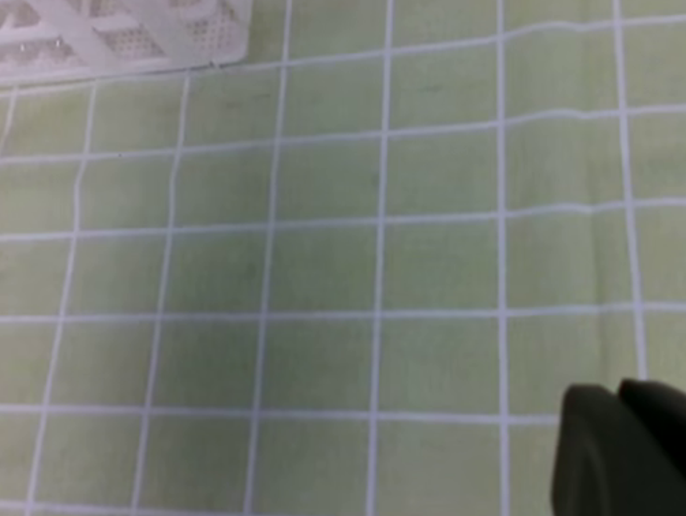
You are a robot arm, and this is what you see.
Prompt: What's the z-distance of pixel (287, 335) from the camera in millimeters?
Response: 333 mm

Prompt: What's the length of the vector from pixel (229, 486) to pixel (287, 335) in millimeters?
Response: 63 mm

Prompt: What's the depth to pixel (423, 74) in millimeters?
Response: 357 mm

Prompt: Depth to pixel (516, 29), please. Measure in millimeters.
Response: 353 mm

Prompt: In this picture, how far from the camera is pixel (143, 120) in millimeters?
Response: 386 mm

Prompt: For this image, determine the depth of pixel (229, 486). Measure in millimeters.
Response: 317 mm

